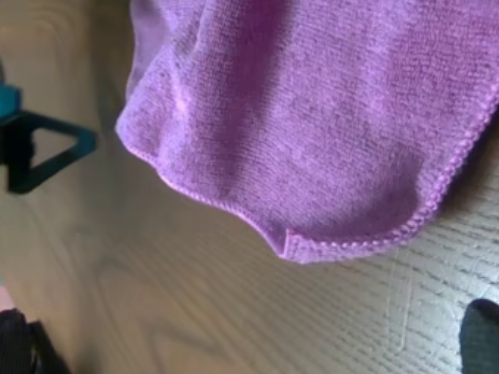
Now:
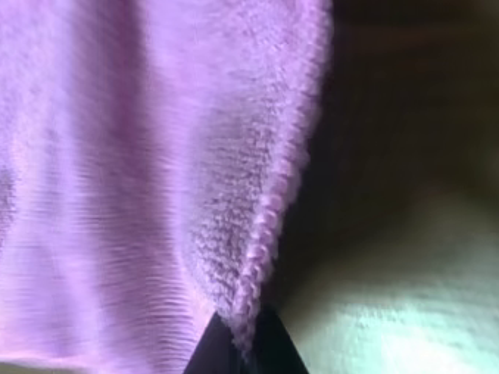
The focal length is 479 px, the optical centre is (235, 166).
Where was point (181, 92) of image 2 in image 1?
[379, 10]
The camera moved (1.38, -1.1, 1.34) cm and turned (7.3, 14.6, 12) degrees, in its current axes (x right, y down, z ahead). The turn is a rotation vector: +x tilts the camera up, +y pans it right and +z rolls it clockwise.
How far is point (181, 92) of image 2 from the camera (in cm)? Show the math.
Same point in image 1: (379, 10)
Lens distortion: small
With the camera's turn undone = (379, 10) rotated by (-7.3, -14.6, -12) degrees = (224, 67)
Shift in x = 224 - 181 = 43 px
Pixels from centre = 224 - 235 = -11 px
Depth = (focal length * move right - pixels from centre * move ahead) / shift = (479 * 1.38 - (-11) * 1.34) / 43 = (661.02 - (-14.74)) / 43 = 675.76 / 43 = 15.7 cm
